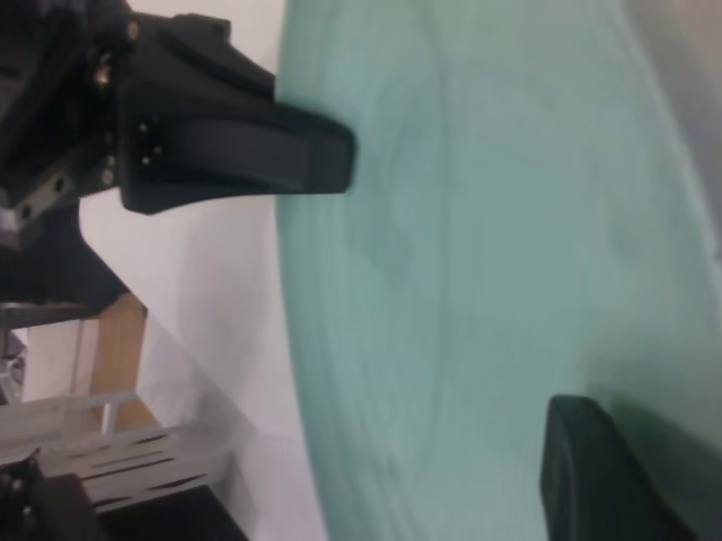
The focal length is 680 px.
What distance is the spot at pixel (187,306) from the camera at?
58cm
From where this photo was taken, how far away is the spot at pixel (193,473)?
132cm
Determine the distance from the spot at pixel (193,473) to the spot at pixel (241,444).
17cm
